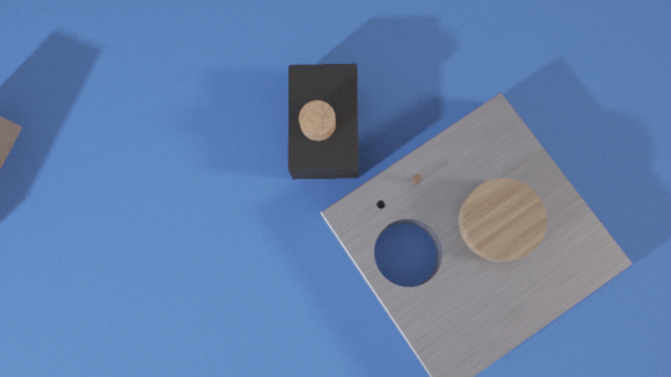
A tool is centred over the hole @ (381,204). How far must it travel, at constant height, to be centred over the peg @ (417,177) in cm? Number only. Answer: 2.4
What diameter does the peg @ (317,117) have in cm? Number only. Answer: 2.0
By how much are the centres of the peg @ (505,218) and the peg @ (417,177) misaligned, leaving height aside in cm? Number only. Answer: 5.0
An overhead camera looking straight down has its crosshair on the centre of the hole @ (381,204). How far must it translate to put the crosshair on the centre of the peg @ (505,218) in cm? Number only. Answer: 6.5
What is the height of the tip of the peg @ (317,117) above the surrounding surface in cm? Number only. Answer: 1.1
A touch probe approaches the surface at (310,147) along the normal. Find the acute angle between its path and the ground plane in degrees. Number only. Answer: 90
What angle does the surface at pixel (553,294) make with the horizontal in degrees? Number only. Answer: 0
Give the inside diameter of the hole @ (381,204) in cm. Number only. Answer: 0.5
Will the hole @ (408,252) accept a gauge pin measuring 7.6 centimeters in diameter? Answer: no
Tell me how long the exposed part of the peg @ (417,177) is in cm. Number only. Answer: 0.8
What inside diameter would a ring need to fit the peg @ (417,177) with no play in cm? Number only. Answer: 0.4
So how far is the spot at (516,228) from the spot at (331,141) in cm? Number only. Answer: 10.9
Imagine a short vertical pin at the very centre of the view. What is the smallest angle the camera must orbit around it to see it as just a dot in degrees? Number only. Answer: 10
